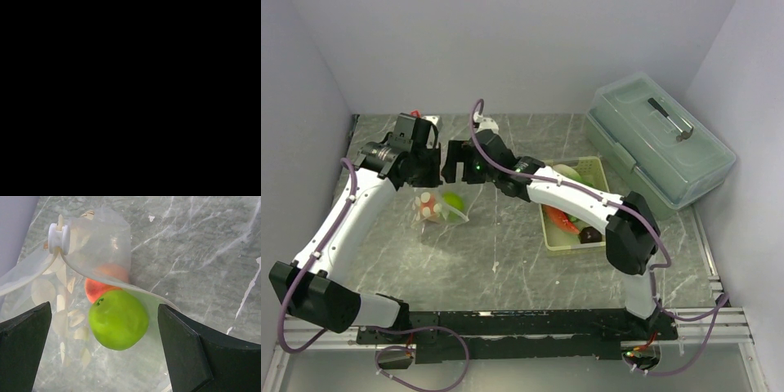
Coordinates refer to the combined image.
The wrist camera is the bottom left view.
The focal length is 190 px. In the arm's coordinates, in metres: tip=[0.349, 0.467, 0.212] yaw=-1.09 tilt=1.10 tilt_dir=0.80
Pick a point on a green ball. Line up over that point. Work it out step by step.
Green ball: pixel (118, 319)
Going straight down, the gripper lands at: (172, 309)
Error right in the picture ~ -0.036 m
Error up in the picture ~ -0.012 m
Picture right, in the arm's axes = (cos(yaw), sin(yaw)) = (cos(-1.09), sin(-1.09)) = (0.462, -0.887)
Picture up, in the arm's axes = (-sin(yaw), cos(yaw)) = (0.887, 0.462)
Move = error right * picture right + error up * picture up = -0.036 * (0.462, -0.887) + (-0.012) * (0.887, 0.462) = (-0.027, 0.026) m
Goal = tip + move = (0.349, 0.467) + (-0.027, 0.026) = (0.322, 0.493) m
Length of the move = sqrt((-0.027)**2 + 0.026**2) = 0.037 m
Lined up to begin with (within 0.02 m)? 0.037 >= 0.02, so no
